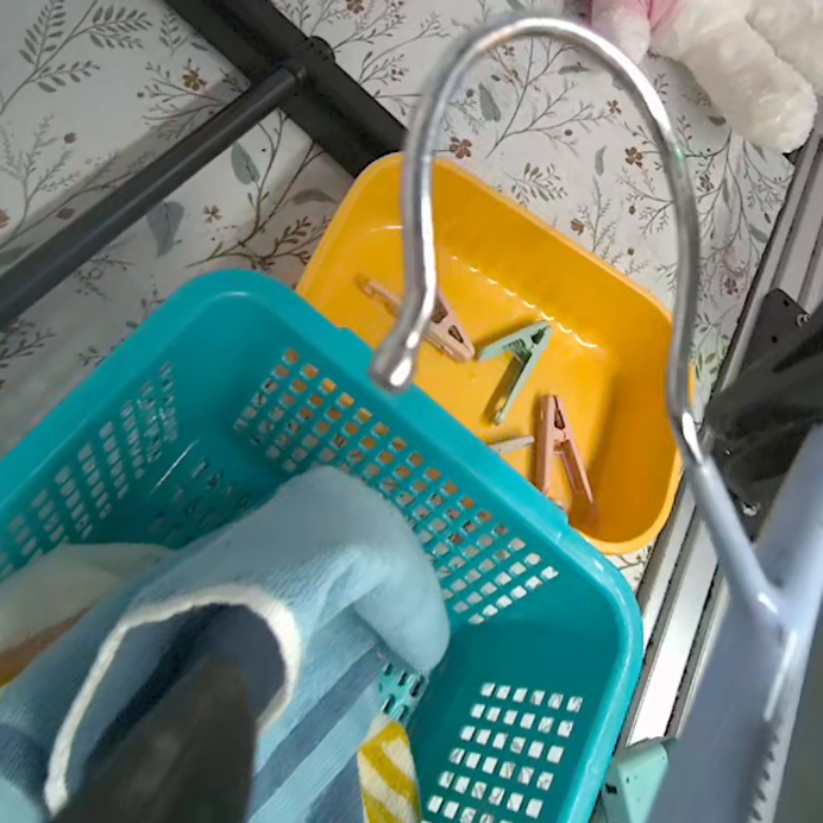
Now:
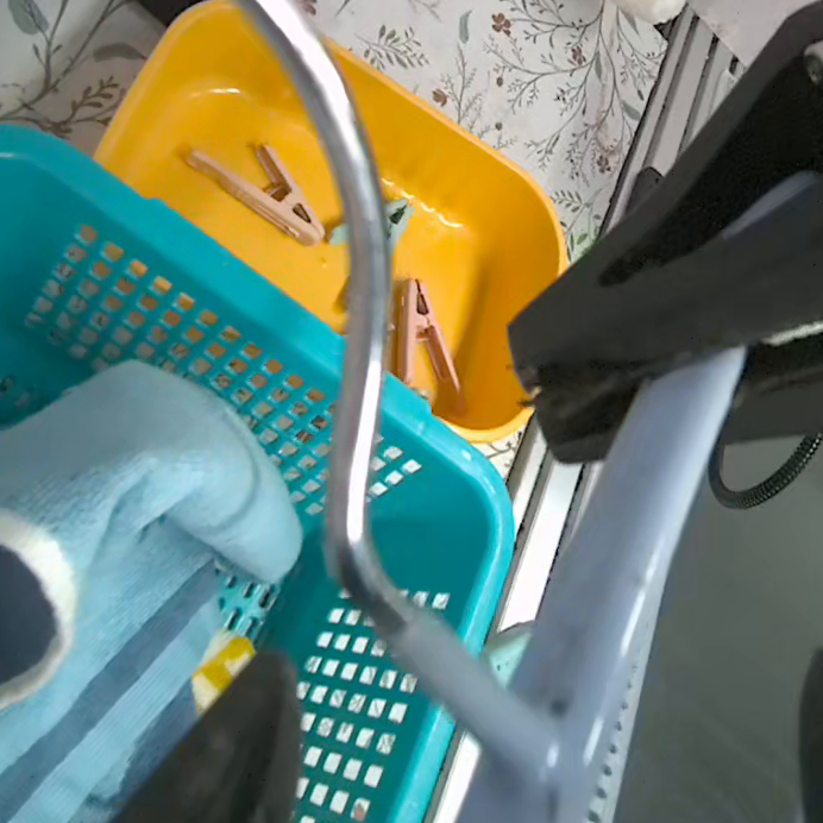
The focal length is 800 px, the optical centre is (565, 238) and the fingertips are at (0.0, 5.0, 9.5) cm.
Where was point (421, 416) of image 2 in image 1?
[558, 526]
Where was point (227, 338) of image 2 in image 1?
[395, 447]
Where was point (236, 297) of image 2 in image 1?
[402, 410]
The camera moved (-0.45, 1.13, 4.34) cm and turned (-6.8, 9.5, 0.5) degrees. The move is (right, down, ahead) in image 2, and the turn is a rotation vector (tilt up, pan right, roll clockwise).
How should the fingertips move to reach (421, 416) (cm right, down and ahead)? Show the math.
In image 1: (558, 526)
Lens distortion: small, but non-square pixels can throw off triangulation
Depth by eye ≈ 34.0 cm
Right of the camera ≈ -6.1 cm
Down from the camera ≈ 7.1 cm
Offset = (right, down, depth) - fingertips = (-6.1, 7.1, 34.0) - (0.0, 5.0, 9.5) = (-6.1, 2.1, 24.5) cm
Is that point where the fingertips would close? no
